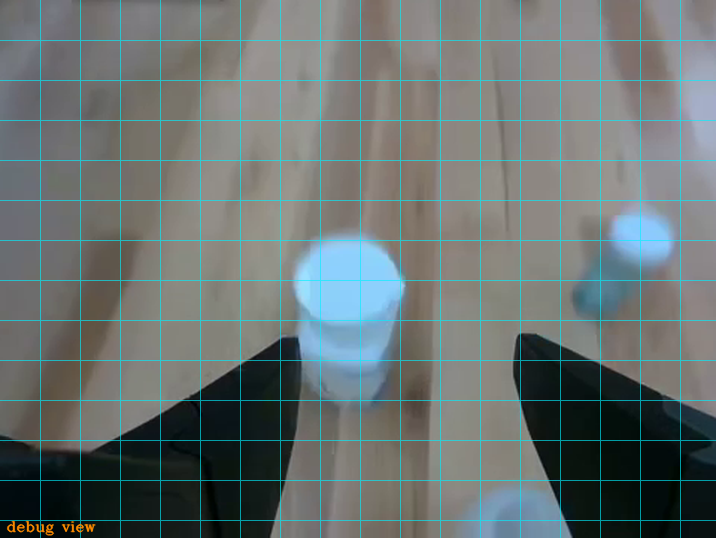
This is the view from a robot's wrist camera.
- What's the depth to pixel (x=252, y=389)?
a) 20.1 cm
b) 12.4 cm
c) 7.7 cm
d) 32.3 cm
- c) 7.7 cm
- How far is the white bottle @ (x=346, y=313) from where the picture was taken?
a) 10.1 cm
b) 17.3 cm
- b) 17.3 cm
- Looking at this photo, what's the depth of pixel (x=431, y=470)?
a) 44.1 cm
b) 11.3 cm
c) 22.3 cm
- c) 22.3 cm
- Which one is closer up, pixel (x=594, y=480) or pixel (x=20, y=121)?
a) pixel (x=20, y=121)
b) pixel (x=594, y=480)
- b) pixel (x=594, y=480)
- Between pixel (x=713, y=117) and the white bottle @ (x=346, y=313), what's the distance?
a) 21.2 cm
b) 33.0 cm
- b) 33.0 cm
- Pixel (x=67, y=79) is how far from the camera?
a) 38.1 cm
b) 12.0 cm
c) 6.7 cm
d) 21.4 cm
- a) 38.1 cm
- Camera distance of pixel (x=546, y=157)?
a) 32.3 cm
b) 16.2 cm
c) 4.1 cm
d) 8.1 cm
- a) 32.3 cm
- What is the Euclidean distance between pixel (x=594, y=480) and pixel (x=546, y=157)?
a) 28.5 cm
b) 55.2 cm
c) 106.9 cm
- a) 28.5 cm
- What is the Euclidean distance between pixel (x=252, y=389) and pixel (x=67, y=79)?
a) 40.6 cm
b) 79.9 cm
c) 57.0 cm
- a) 40.6 cm
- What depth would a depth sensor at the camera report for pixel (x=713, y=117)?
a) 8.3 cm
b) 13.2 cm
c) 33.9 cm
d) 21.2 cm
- c) 33.9 cm
